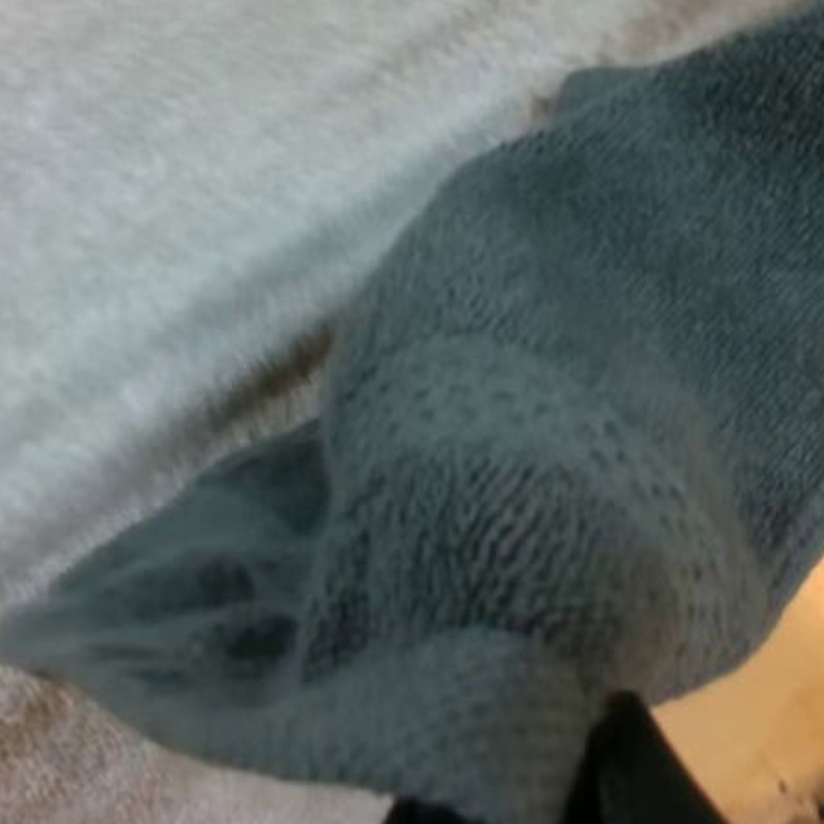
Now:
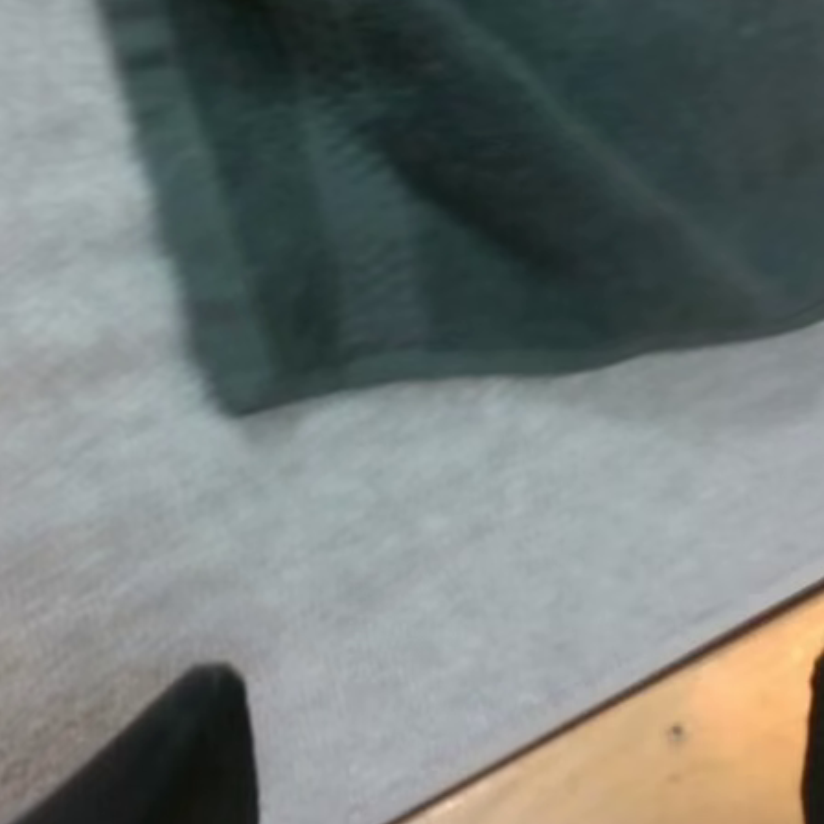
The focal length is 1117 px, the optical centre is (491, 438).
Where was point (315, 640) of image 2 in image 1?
[156, 787]
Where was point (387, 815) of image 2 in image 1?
out of view
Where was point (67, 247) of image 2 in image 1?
out of view
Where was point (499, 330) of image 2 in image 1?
[244, 451]
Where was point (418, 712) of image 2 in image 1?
[274, 816]
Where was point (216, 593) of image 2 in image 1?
[51, 778]
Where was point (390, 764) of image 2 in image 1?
out of view
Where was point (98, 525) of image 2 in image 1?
out of view
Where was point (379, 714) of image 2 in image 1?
out of view
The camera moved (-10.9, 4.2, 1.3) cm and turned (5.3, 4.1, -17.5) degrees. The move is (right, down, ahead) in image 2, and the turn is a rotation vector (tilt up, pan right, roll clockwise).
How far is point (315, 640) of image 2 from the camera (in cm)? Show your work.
Same point in image 1: (156, 787)
Lens distortion: small
With the camera's turn undone = (156, 787) rotated by (-5.3, -4.1, 17.5) degrees = (-56, 776)
Shift in x = -56 - 315 = -371 px
Pixels from centre = -56 - 491 = -547 px
Depth = (focal length * move right - pixels from centre * move ahead) / shift = (1117 * (-10.9) - (-547) * 1.3) / (-371) = (-12175.3 - (-711.1)) / (-371) = -11464.2 / (-371) = 30.9 cm
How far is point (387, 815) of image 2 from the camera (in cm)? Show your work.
Same point in image 1: out of view, so can't triangulate
Depth ≈ 31.7 cm
